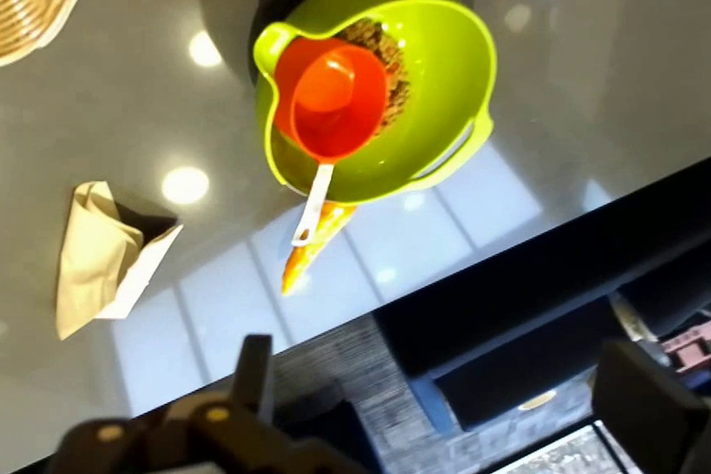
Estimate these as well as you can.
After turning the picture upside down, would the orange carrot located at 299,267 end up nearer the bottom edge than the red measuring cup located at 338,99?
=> no
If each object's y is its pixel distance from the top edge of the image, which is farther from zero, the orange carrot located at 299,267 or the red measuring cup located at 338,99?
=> the orange carrot
